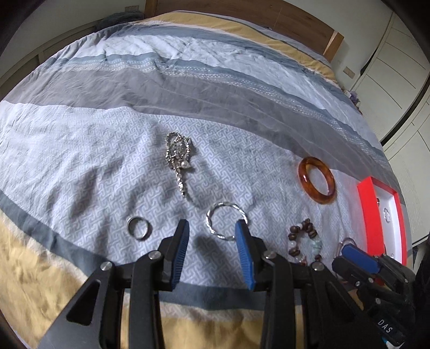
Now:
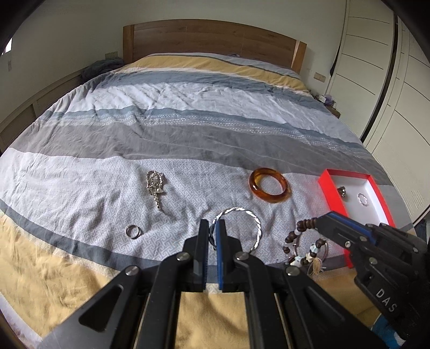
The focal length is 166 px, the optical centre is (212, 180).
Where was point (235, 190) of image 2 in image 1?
[284, 180]
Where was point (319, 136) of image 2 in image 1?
[353, 133]
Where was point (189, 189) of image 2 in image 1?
[229, 169]
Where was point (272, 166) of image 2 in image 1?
[319, 157]
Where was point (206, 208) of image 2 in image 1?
[250, 202]
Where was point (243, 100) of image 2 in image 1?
[280, 73]
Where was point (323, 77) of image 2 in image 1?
[353, 74]
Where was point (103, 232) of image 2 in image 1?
[92, 224]
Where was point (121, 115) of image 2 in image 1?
[137, 61]
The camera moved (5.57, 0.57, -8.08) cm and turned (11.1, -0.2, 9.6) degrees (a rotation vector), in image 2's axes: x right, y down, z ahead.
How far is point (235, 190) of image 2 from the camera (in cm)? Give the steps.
Match in image 1: (284, 180)
Lens distortion: too large to triangulate
Depth ≈ 27.3 cm
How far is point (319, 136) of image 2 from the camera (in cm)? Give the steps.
Match in image 1: (353, 133)
Lens distortion: too large to triangulate
Depth ≈ 48.9 cm
